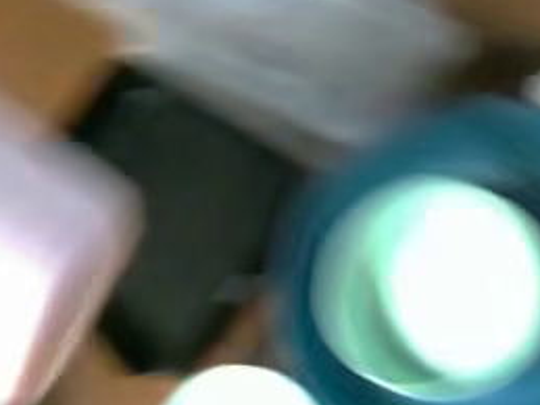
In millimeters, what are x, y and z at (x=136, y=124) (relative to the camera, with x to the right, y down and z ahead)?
(-122, -71, 630)

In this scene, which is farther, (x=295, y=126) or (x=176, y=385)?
(x=295, y=126)

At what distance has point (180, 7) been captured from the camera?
66.8 centimetres

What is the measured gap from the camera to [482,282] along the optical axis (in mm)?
385

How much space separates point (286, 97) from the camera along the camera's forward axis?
54.1 centimetres

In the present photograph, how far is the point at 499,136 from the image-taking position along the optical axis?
390mm

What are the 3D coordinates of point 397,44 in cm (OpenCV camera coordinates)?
(9.4, -11.6, 50.6)

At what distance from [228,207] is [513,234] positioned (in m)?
0.232

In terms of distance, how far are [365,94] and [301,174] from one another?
7.5cm

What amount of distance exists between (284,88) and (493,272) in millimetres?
241

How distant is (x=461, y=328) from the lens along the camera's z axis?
38.2 centimetres

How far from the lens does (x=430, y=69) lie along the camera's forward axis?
1.570 feet

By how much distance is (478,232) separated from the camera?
0.385 meters

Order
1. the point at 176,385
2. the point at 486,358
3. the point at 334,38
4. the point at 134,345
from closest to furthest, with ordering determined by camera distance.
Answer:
the point at 486,358 < the point at 176,385 < the point at 134,345 < the point at 334,38

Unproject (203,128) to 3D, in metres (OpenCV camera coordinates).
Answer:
(-0.056, -0.062, 0.581)

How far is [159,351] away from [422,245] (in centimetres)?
21.0

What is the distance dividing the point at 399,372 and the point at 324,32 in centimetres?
29.8

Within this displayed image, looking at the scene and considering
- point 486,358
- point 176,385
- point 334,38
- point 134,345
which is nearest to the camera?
point 486,358

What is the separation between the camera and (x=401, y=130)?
411mm

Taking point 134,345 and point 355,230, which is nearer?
point 355,230

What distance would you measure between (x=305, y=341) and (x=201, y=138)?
0.801ft

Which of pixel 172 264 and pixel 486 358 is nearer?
pixel 486 358

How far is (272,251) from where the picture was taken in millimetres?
483
